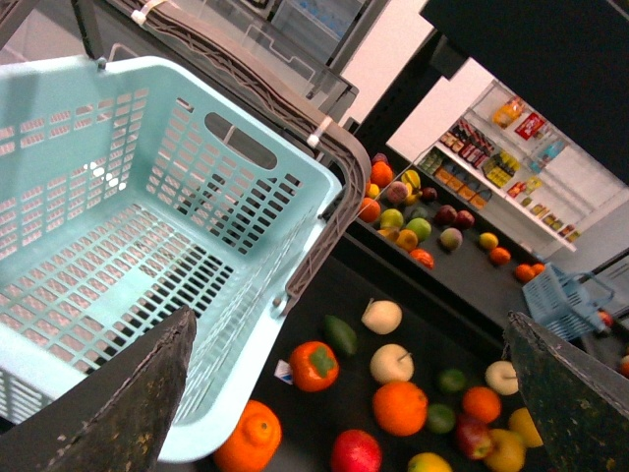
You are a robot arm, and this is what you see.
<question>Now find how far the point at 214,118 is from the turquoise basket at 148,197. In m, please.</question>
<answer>It comes to 0.147 meters.</answer>
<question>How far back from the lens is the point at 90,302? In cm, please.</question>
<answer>Estimated at 41.0 centimeters.</answer>
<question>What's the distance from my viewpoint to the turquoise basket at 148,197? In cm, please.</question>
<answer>The depth is 53.5 centimeters.</answer>
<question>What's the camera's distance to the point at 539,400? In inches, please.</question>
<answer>Close to 3.5 inches.</answer>
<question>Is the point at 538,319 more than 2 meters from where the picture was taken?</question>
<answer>Nope.</answer>
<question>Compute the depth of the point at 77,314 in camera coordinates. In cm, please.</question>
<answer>I'd estimate 39.8 centimeters.</answer>
